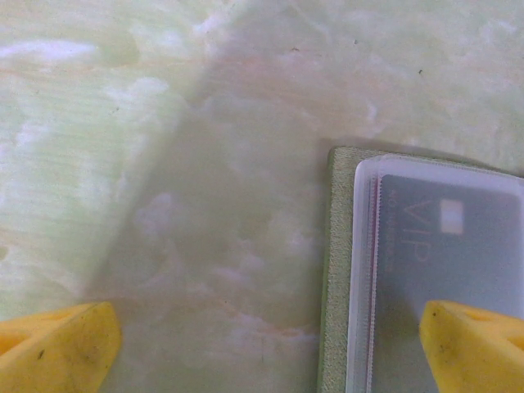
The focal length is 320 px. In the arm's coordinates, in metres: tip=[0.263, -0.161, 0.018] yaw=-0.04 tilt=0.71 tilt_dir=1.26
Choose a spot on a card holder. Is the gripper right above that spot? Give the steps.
Card holder: at (334, 270)
Where the gripper would land: (260, 293)
Offset right in the image ≈ 0.022 m
Offset up in the image ≈ 0.007 m
Image right, in the arm's axes = (cos(yaw), sin(yaw)) = (cos(-0.04), sin(-0.04)) = (0.999, -0.040)
Image up, in the arm's axes = (-sin(yaw), cos(yaw)) = (0.040, 0.999)
Move = offset right × image right + offset up × image up = 0.022 × (0.999, -0.040) + 0.007 × (0.040, 0.999) = (0.022, 0.006) m
Goal = tip + move = (0.263, -0.161) + (0.022, 0.006) = (0.285, -0.155) m
Distance to move = √(0.022² + 0.006²) = 0.023 m
Lined up (within 0.02 m)? 0.023 ≥ 0.02, so no
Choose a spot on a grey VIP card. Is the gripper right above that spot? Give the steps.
Grey VIP card: at (458, 246)
Where the gripper would land: (260, 293)
Offset right in the image ≈ 0.062 m
Offset up in the image ≈ 0.016 m
Image right, in the arm's axes = (cos(yaw), sin(yaw)) = (cos(-0.04), sin(-0.04)) = (0.999, -0.040)
Image up, in the arm's axes = (-sin(yaw), cos(yaw)) = (0.040, 0.999)
Move = offset right × image right + offset up × image up = 0.062 × (0.999, -0.040) + 0.016 × (0.040, 0.999) = (0.063, 0.014) m
Goal = tip + move = (0.263, -0.161) + (0.063, 0.014) = (0.326, -0.147) m
Distance to move = √(0.063² + 0.014²) = 0.065 m
Lined up (within 0.02 m)? 0.065 ≥ 0.02, so no
